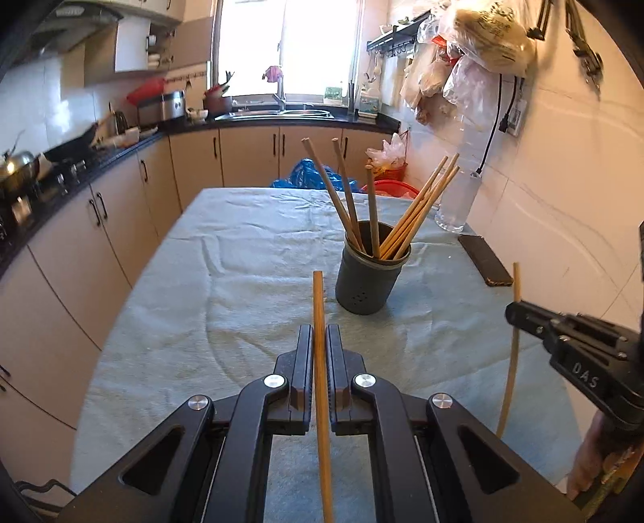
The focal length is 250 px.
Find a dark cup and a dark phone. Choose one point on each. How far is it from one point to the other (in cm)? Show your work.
Dark cup: pixel (365, 282), depth ≈ 28.8 cm
Dark phone: pixel (490, 267), depth ≈ 42.6 cm
Difference in the image plane ≈ 30.2 cm
Depth difference = 42.6 - 28.8 = 13.8 cm
Total distance = sqrt(difference in the image plane^2 + depth difference^2) = sqrt(30.2^2 + 13.8^2) = 33.2 cm
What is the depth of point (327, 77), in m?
1.532
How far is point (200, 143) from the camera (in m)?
1.253
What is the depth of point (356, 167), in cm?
144.0
